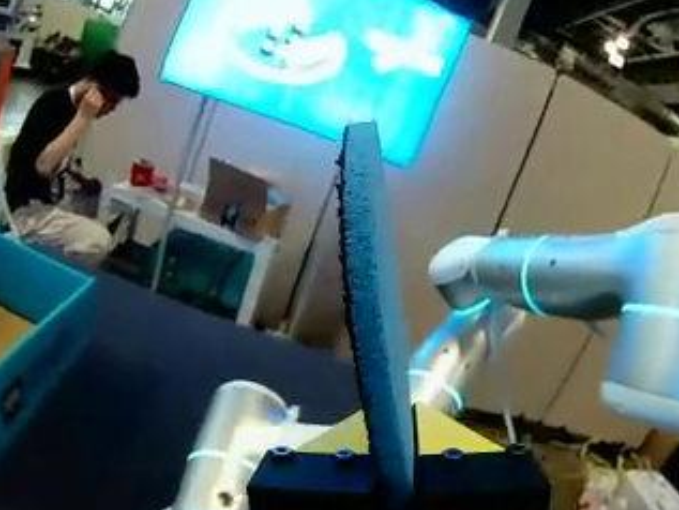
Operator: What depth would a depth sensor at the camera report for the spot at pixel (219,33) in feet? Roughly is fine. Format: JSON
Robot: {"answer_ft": 5}
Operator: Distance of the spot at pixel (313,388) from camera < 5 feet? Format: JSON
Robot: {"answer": true}
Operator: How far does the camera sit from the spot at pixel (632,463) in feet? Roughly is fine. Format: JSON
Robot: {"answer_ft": 7}
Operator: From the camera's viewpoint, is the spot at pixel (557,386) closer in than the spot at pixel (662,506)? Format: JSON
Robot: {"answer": false}
